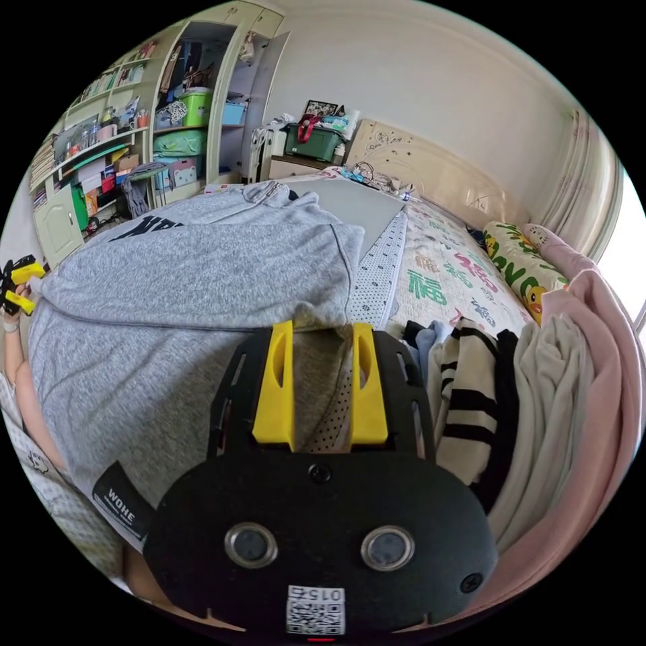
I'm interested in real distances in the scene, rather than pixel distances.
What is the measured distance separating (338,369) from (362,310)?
0.12 meters

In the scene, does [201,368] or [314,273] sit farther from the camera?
[314,273]

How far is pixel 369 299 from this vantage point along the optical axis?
11.61 inches

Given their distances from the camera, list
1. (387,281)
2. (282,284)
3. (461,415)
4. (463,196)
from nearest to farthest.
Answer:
(461,415), (282,284), (387,281), (463,196)

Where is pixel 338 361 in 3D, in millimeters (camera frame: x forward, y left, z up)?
(187, -17, -35)

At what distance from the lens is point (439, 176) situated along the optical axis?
4.434ft

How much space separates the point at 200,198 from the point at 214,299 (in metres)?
0.46

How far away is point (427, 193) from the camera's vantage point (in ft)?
4.95

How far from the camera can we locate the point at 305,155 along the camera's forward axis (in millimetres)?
1459

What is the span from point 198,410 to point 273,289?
0.16m

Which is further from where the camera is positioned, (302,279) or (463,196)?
(463,196)

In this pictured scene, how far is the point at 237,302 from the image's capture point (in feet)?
0.66

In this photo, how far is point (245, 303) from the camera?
0.672 feet

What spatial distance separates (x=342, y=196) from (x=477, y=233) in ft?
4.71

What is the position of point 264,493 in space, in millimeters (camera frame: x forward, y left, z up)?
(38, 16, -45)

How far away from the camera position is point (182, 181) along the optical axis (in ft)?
4.68

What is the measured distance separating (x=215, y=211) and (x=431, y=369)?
519mm

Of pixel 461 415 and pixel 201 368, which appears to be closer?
pixel 461 415

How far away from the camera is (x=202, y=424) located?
120 mm

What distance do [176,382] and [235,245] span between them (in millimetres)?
228

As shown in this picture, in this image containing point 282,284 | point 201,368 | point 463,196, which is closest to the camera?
point 201,368

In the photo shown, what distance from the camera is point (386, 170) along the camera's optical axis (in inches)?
58.58

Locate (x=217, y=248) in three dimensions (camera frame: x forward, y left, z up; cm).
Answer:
(26.0, 16.4, 12.2)
